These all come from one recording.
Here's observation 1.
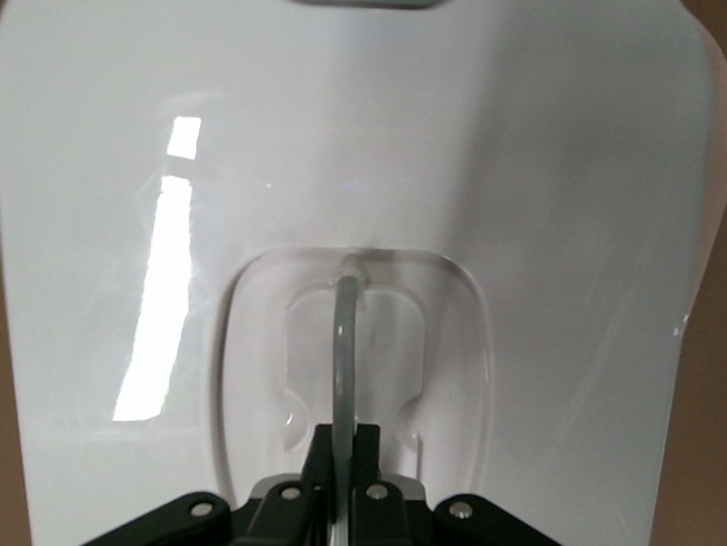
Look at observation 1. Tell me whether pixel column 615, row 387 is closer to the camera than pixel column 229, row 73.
No

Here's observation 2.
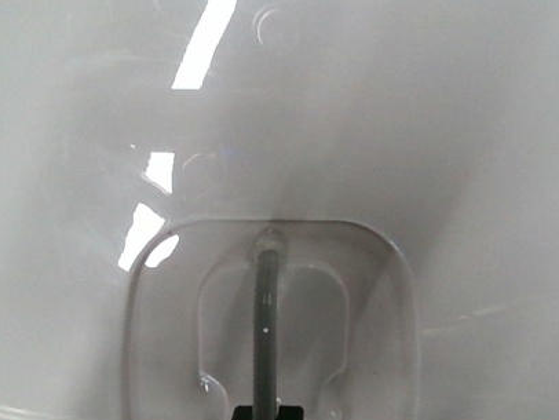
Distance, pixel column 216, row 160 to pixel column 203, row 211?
The real-world distance between pixel column 216, row 160 and pixel column 203, row 211 is approximately 0.7 inches.

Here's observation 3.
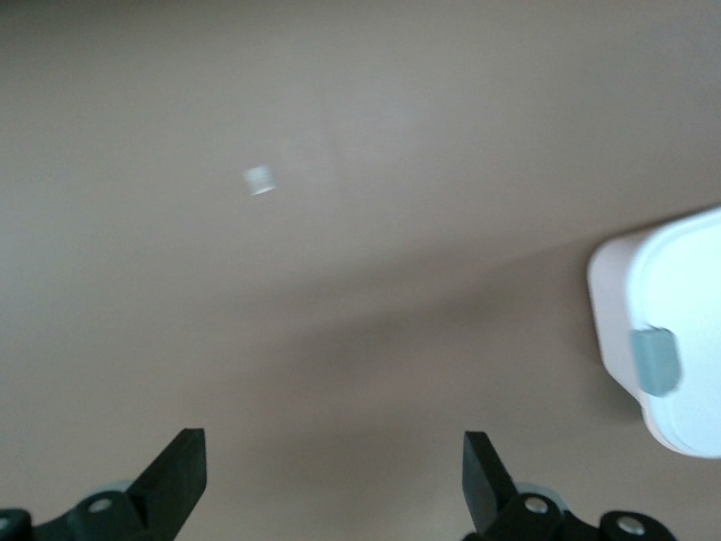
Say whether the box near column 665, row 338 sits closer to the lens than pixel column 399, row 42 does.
Yes

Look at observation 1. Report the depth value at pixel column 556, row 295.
Pixel column 556, row 295 sits 9.0 inches from the camera.

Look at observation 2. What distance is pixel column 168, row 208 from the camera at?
Pixel column 168, row 208 appears at a camera distance of 7.4 inches.

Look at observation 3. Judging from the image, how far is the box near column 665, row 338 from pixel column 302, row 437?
The segment joining the box near column 665, row 338 and pixel column 302, row 437 has a length of 16.8 inches.

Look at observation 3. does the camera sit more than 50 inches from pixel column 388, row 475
No

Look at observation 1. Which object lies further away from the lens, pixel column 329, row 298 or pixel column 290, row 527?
Of pixel column 329, row 298 and pixel column 290, row 527, the camera is farther from pixel column 329, row 298.

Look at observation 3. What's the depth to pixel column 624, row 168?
As far as I can tell, pixel column 624, row 168 is 19.7 inches from the camera.

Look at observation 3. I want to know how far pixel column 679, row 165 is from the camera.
From where the picture was taken, pixel column 679, row 165 is about 19.7 inches away.

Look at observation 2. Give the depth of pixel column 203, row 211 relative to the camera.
In camera coordinates, pixel column 203, row 211 has a depth of 7.4 inches.

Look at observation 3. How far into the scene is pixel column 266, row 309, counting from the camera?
Pixel column 266, row 309 has a depth from the camera of 21.0 inches.

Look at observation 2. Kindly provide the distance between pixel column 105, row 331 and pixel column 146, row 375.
The Euclidean distance from pixel column 105, row 331 to pixel column 146, row 375 measures 0.9 inches.

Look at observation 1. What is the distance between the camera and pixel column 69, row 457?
The z-distance from the camera to pixel column 69, row 457 is 9.4 inches.

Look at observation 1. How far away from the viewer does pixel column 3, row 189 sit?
Along the camera's viewing axis, pixel column 3, row 189 is 8.2 inches out.

